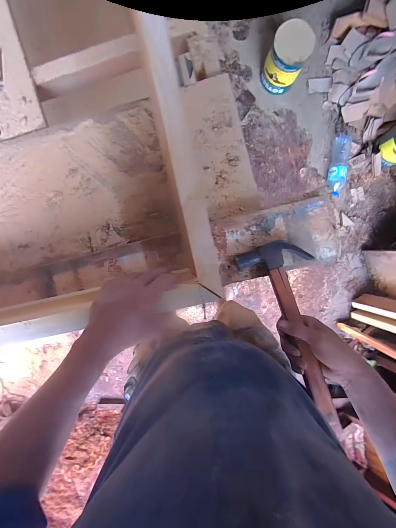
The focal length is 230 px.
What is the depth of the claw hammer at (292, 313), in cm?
38.2
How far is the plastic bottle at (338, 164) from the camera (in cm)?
112.7
